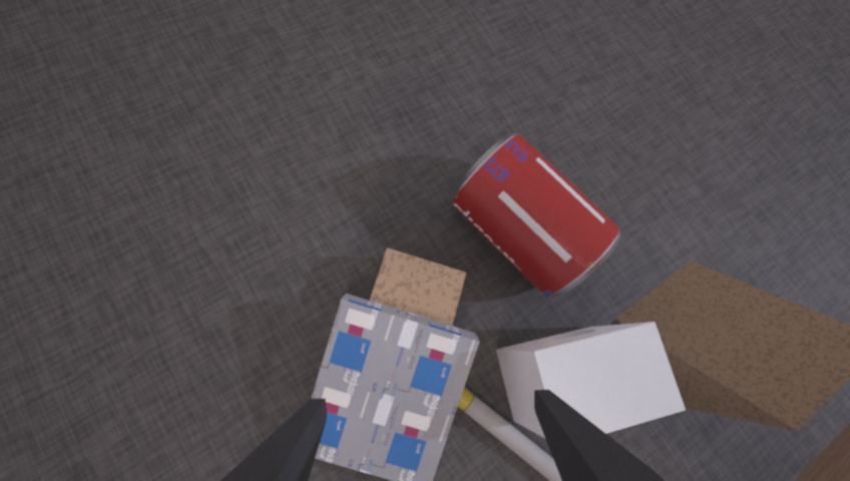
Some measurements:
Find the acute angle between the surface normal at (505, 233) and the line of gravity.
66 degrees

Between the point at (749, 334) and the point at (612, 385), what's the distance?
0.130 m

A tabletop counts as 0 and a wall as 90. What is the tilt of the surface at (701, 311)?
48 degrees

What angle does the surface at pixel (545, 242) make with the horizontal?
38 degrees

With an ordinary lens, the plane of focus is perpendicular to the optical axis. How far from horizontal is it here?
16 degrees

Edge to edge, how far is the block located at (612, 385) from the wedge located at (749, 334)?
0.024 m

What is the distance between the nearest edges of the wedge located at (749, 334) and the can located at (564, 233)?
0.057 m

